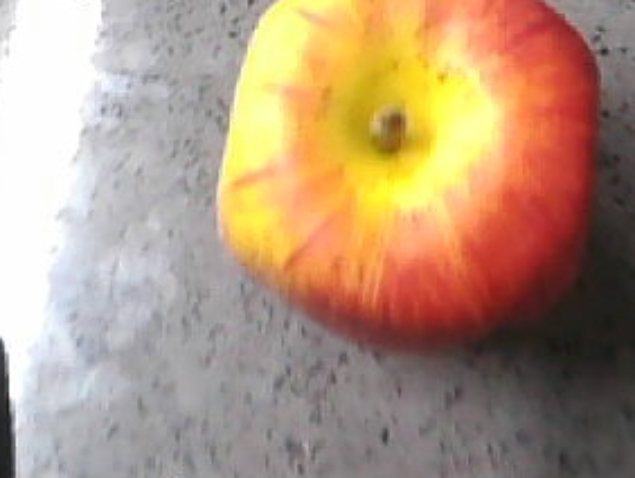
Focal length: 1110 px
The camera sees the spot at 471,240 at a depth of 17.4 centimetres.
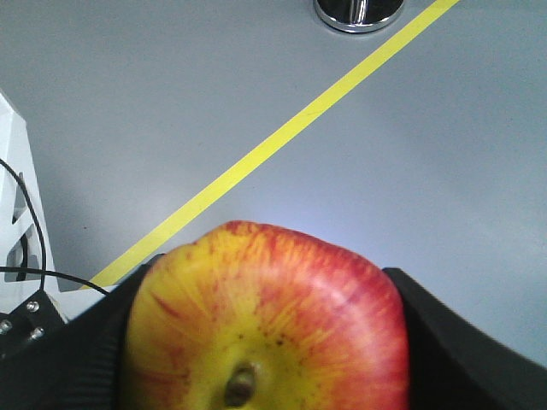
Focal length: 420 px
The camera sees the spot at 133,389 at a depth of 9.0 centimetres.
